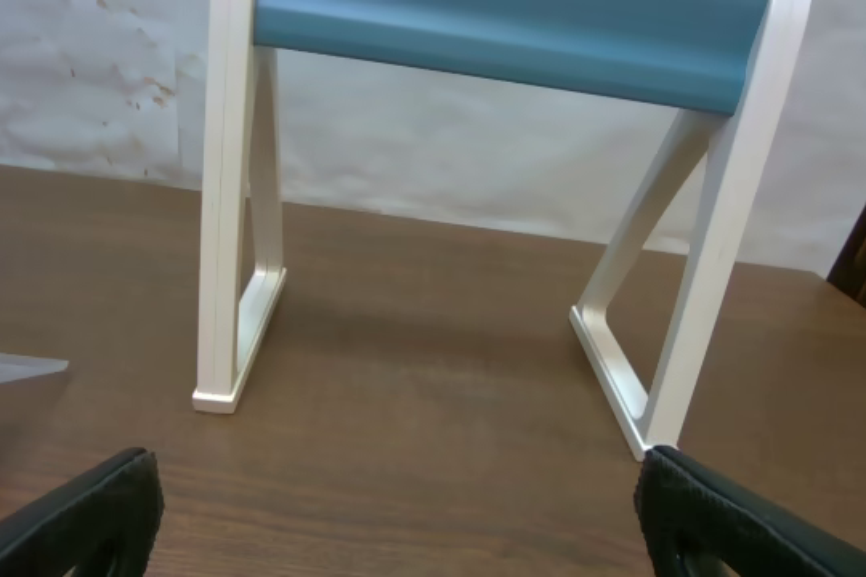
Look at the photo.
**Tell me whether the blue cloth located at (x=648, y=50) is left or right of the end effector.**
right

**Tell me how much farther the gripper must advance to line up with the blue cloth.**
0.234 m

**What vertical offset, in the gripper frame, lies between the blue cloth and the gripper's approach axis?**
up: 0.058 m

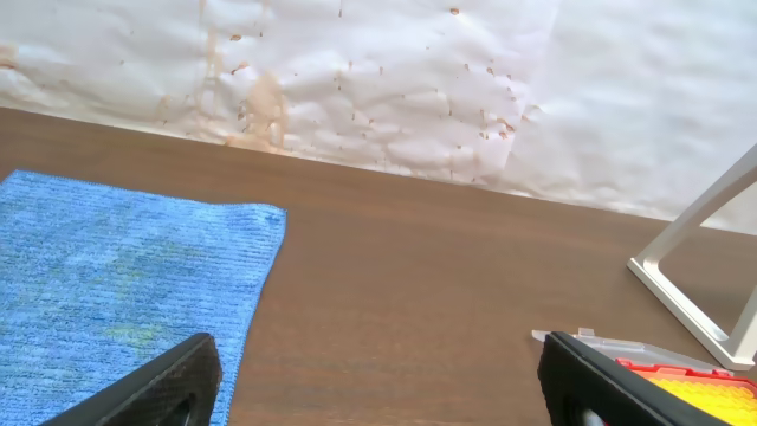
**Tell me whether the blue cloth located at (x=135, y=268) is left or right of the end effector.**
left

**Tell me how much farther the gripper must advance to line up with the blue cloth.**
0.191 m

